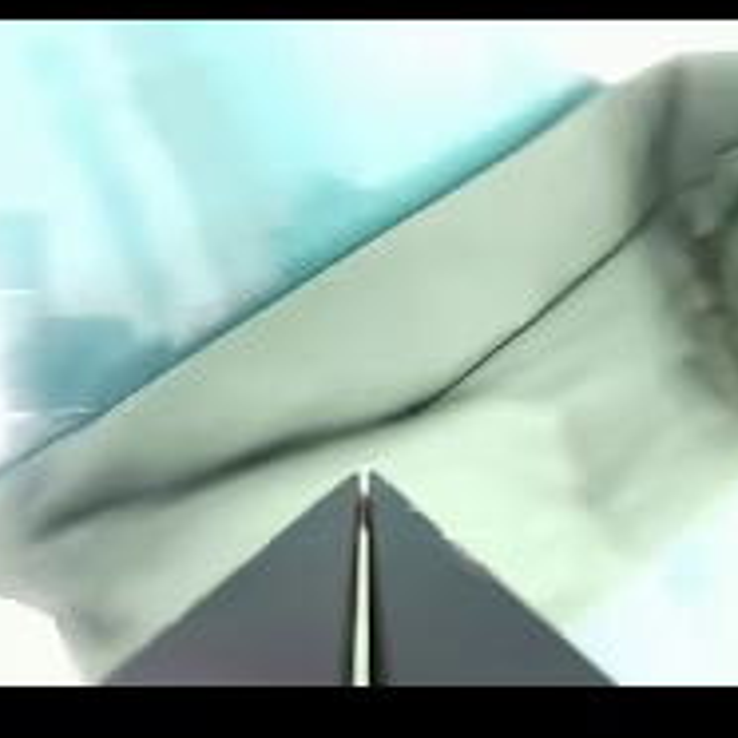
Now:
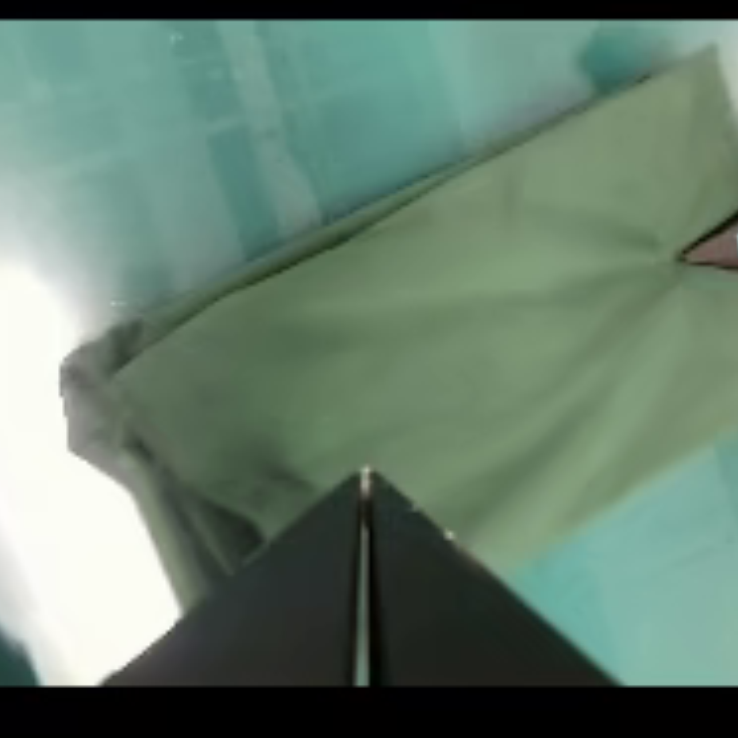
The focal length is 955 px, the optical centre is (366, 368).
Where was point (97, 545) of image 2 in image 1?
out of view
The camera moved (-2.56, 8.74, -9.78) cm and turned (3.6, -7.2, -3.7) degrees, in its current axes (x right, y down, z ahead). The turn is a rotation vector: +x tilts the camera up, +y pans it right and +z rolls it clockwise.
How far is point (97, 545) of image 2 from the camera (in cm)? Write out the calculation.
Same point in image 1: out of view, so can't triangulate
Depth by eye ≈ 43.8 cm
